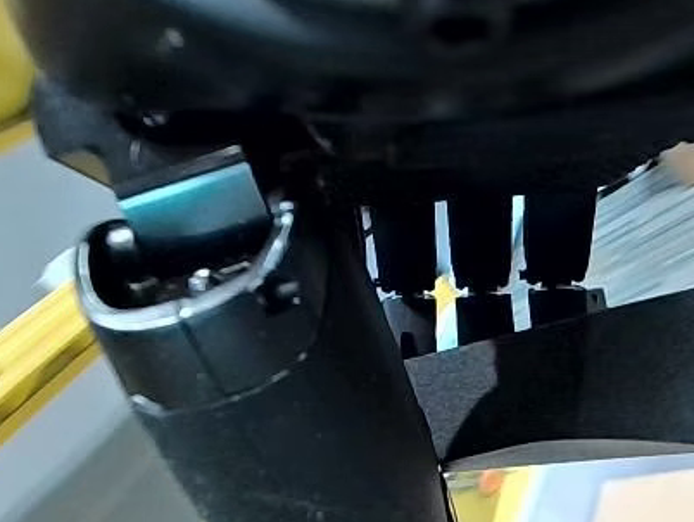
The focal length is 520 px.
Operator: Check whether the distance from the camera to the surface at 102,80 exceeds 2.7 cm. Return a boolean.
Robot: True
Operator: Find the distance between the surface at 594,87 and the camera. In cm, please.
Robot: 5.3 cm.
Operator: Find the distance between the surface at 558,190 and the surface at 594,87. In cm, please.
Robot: 4.7 cm.
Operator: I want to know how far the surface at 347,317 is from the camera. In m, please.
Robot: 0.063 m.
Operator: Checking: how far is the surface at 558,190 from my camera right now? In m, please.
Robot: 0.098 m.
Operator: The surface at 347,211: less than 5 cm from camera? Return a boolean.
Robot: False
